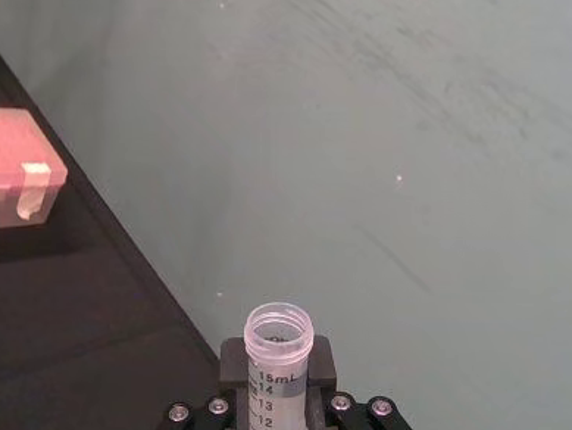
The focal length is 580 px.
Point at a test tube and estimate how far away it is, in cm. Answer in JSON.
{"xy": [278, 329], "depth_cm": 15.0}
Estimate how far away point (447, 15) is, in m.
0.66
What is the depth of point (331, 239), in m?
0.78
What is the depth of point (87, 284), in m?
0.43
